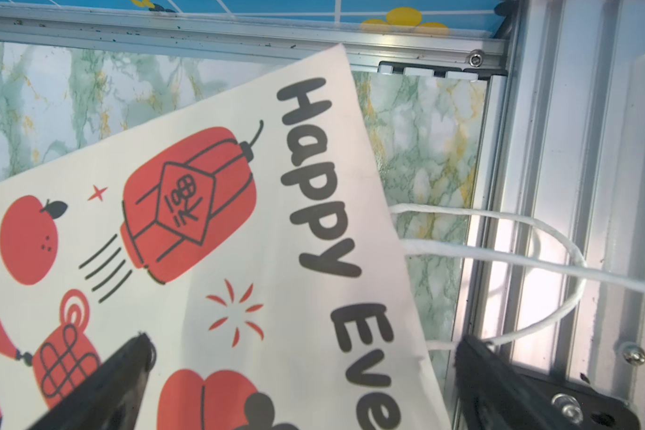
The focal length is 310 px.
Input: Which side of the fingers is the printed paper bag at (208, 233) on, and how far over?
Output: 3 cm to the left
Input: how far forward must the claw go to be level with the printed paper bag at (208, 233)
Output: 3 cm
